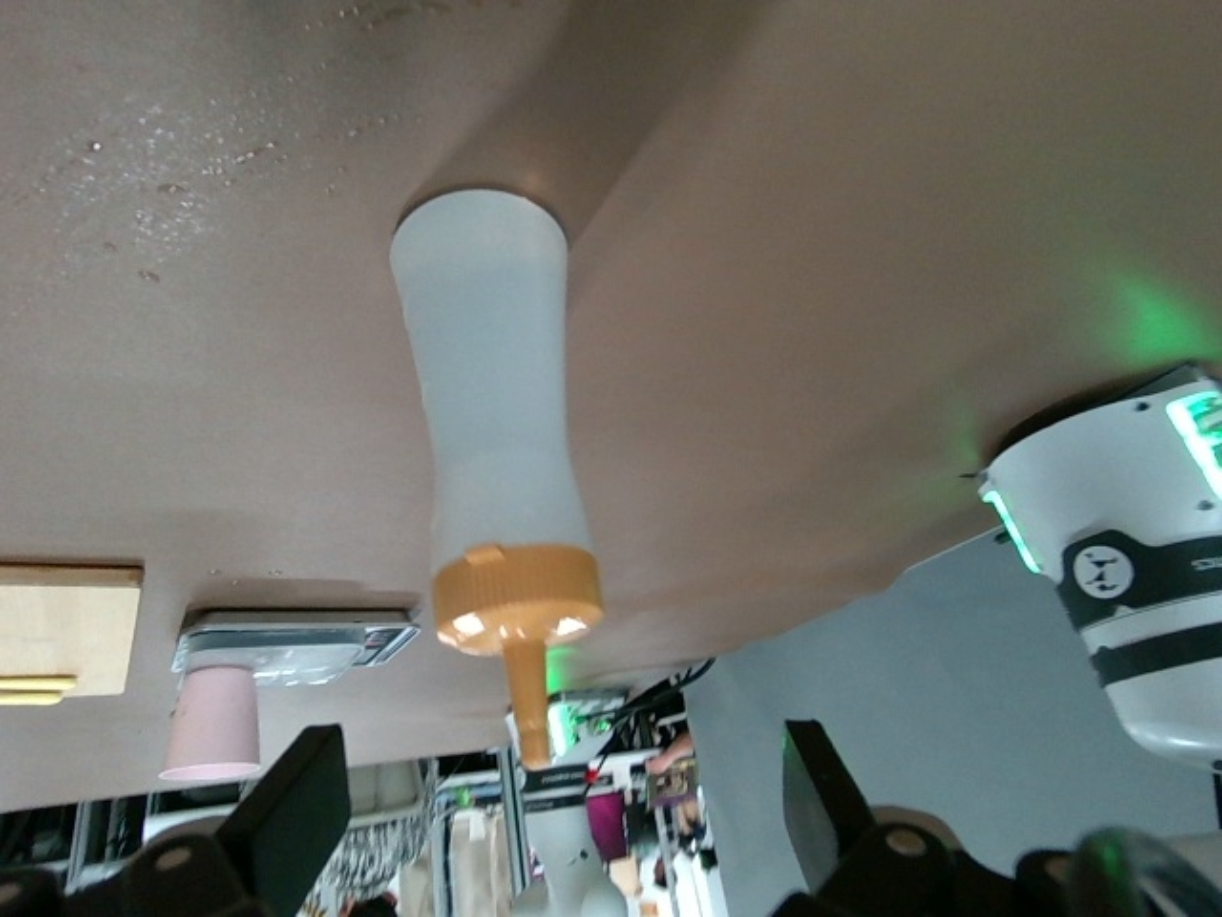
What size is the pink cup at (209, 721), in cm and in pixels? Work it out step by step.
Actual size ≈ 9.4 cm
Edges: (209, 667), (209, 782)
Size in pixels = 782 − 667 = 115 px
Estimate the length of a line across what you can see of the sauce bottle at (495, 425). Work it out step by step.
Actual size ≈ 20.0 cm
Edges: (472, 190), (529, 764)
Size in pixels = √((529 − 472)² + (764 − 190)²) = 577 px
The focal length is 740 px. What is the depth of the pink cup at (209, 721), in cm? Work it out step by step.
Distance = focal length × actual size / size in pixels = 740 × 9.4 / 115 = 60.5 cm
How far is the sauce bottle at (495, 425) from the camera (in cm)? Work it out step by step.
Distance = focal length × actual size / size in pixels = 740 × 20.0 / 577 = 25.6 cm
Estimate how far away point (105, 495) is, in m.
0.429
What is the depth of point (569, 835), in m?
1.244
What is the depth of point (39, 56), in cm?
20.6
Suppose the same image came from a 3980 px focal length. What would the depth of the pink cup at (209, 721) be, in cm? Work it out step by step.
Distance = focal length × actual size / size in pixels = 3980 × 9.4 / 115 = 325.3 cm
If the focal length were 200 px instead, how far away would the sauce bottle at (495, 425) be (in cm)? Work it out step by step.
Distance = focal length × actual size / size in pixels = 200 × 20.0 / 577 = 6.9 cm
